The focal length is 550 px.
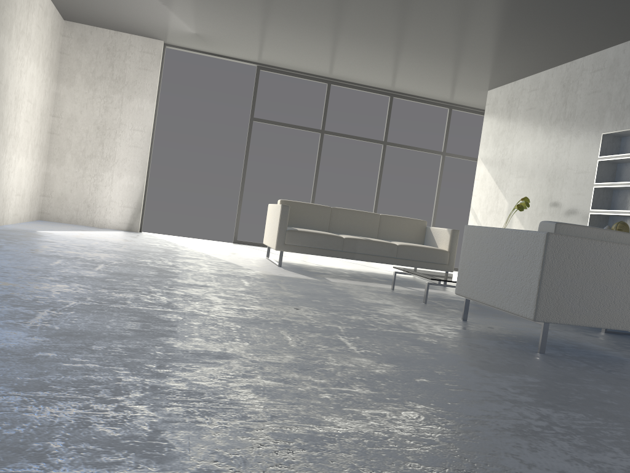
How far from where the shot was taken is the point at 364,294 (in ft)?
13.3

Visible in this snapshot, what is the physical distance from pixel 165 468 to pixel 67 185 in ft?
21.7

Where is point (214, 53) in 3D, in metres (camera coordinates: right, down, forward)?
(-1.34, -2.45, 7.29)

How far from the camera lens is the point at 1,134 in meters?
5.06

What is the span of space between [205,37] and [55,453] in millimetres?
6355

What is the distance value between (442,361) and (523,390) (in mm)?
361

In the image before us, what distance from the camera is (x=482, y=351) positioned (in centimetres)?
252

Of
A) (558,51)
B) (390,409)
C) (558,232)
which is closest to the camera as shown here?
(390,409)

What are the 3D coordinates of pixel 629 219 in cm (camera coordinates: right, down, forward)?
(287, -15, 497)

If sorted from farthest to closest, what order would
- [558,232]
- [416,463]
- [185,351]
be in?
[558,232]
[185,351]
[416,463]

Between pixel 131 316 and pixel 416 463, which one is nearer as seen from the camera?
pixel 416 463

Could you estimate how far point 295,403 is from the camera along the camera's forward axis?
1.47m

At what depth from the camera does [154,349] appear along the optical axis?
1.80 metres

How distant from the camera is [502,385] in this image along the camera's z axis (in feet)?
6.44

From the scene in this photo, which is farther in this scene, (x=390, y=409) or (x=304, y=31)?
(x=304, y=31)

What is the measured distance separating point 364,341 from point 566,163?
13.6ft

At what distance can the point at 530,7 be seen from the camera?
456 centimetres

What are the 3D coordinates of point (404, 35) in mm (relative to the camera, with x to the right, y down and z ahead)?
(924, -2073, 5630)

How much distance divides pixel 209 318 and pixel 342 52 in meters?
4.87

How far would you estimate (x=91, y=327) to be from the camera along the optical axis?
1.97 metres

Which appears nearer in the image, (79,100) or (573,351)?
(573,351)

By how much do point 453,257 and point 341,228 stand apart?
1.21 m

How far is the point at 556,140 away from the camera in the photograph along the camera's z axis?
227 inches
